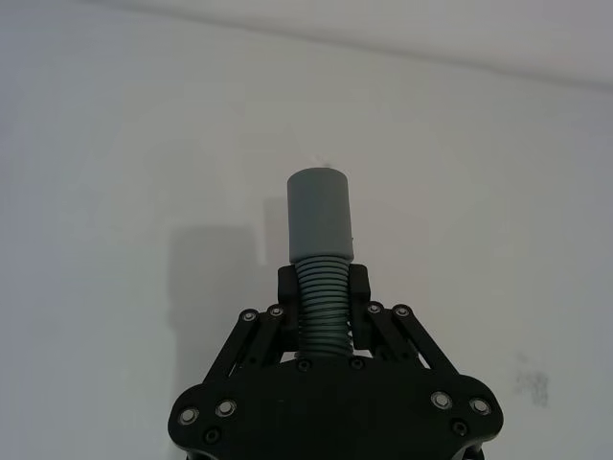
Q1. How far back from pixel (89, 173) is pixel (364, 130) along the optical axis in centimeters? Leave out the unit.
A1. 3.8

Q2. Compare the depth of pixel (83, 161) and pixel (461, 110); which is closer to the camera?
A2. pixel (83, 161)

Q3. the depth at pixel (255, 65) in centimeters? Leave out the unit.
A3. 31.3

Q4. Tell me: pixel (355, 436) or pixel (594, 211), which is nearer the camera?
A4. pixel (355, 436)

Q5. Find the real distance, not the image one, between pixel (364, 130) and pixel (355, 436). Answer in centimeters. Leave out the unit.
A5. 22.2

